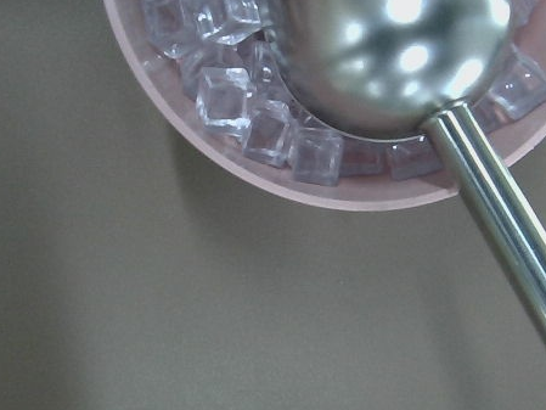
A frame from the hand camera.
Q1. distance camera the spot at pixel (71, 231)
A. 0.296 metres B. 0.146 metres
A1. A

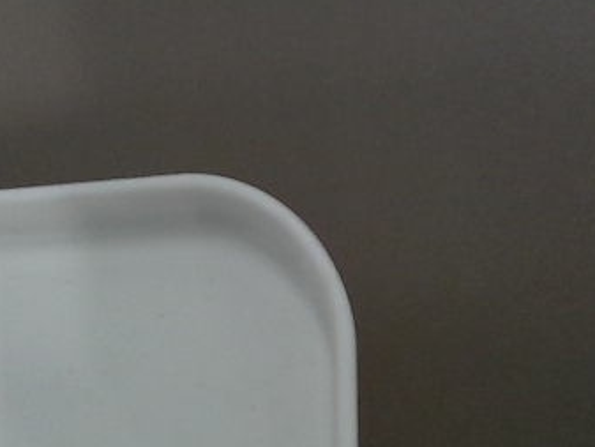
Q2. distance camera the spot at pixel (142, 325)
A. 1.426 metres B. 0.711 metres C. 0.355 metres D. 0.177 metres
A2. D

